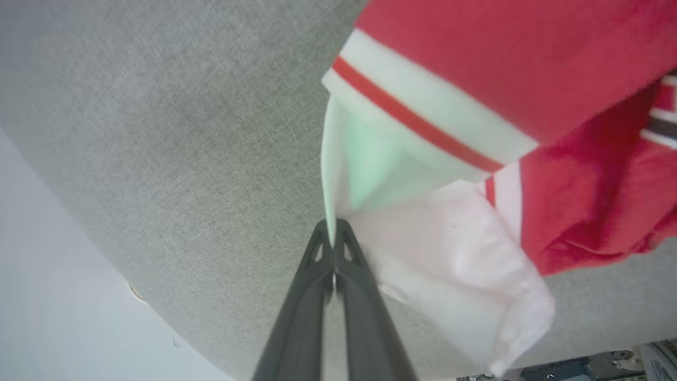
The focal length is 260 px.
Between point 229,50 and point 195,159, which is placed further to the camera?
point 195,159

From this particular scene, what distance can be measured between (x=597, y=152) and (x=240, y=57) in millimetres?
181

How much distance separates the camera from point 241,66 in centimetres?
14.8

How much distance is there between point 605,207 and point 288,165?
0.162 meters

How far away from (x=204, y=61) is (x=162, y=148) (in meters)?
0.084

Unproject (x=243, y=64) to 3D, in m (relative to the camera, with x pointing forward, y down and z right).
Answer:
(0.147, -0.067, -0.052)

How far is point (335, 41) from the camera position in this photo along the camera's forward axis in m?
0.125

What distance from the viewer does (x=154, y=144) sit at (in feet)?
0.658

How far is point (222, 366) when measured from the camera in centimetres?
30.9

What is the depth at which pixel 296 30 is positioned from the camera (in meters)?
0.130

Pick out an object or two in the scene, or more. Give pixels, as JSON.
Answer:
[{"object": "white sleeve", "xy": [423, 248]}]

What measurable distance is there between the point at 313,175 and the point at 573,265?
5.81 inches

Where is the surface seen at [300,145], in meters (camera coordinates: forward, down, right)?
(0.154, -0.022, -0.021)

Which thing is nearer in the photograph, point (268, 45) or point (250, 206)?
point (268, 45)

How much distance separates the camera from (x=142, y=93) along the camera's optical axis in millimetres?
184

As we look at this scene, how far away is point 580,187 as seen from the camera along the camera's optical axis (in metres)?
0.116

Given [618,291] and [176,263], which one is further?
[176,263]

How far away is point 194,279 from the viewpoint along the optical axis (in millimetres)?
253
